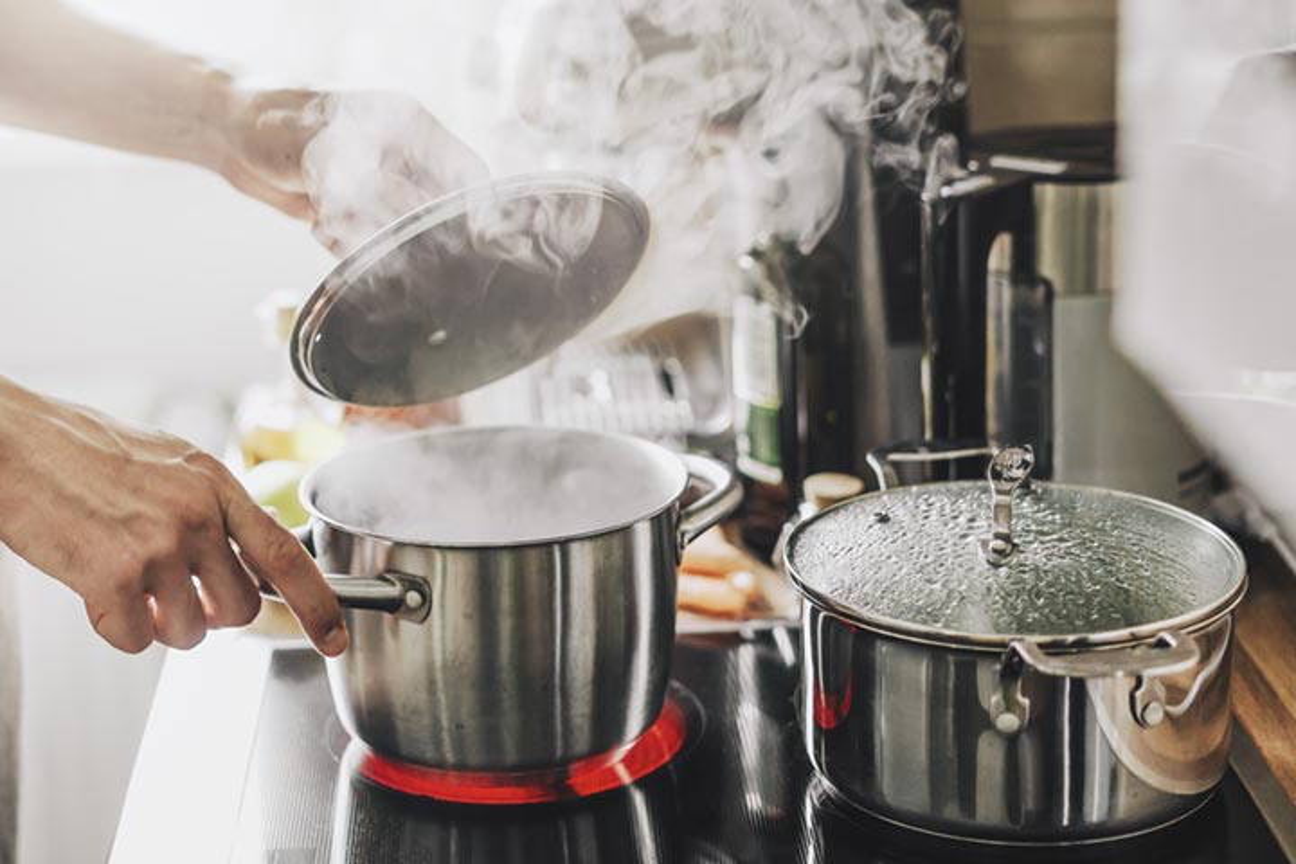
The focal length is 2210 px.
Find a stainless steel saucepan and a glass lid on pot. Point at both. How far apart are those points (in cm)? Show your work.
Stainless steel saucepan: pixel (1017, 657), depth ≈ 110.9 cm
Glass lid on pot: pixel (1016, 564), depth ≈ 119.8 cm
Difference in the image plane ≈ 4.4 cm
Depth difference = 119.8 - 110.9 = 8.9 cm
Straight-line distance = √(difference in the image plane² + depth difference²) = √(4.4² + 8.9²) = 9.9 cm
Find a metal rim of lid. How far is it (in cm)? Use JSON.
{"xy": [1039, 639], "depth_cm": 110.9}
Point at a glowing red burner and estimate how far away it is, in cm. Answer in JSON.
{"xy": [544, 778], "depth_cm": 130.5}
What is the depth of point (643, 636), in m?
1.267
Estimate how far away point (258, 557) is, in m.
1.199
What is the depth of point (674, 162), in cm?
170.9
